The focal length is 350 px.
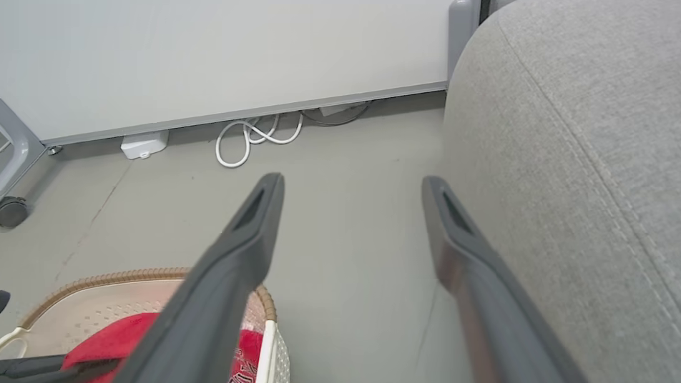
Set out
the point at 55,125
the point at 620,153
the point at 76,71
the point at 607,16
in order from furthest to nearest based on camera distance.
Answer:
the point at 55,125 > the point at 76,71 > the point at 607,16 > the point at 620,153

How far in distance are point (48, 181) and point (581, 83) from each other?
1.033 meters

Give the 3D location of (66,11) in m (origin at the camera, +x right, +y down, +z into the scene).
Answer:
(-0.471, -0.308, 0.581)

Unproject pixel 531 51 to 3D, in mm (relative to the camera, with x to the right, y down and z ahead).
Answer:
(143, -104, 246)

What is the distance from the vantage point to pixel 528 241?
0.651 ft

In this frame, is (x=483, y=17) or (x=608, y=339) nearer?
(x=608, y=339)

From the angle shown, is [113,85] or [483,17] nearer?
[483,17]

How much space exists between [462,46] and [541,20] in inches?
15.19

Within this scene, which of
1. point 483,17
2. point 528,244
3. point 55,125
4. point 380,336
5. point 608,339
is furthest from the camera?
point 55,125

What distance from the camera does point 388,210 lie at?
1.950 feet

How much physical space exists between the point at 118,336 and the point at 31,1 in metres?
0.606

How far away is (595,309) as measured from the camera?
14.9 cm

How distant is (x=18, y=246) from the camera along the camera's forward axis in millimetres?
694

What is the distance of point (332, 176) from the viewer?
67.0 centimetres

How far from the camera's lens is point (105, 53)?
2.095ft

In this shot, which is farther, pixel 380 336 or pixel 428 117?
pixel 428 117

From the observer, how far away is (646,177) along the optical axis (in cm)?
15.0

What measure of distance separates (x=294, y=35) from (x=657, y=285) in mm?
613

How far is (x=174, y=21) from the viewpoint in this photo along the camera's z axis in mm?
595

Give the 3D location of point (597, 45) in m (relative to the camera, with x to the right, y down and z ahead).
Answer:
(0.171, -0.097, 0.215)

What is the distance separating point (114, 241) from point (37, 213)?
25.3cm

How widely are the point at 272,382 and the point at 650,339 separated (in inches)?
10.96

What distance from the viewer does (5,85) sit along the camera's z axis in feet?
2.255
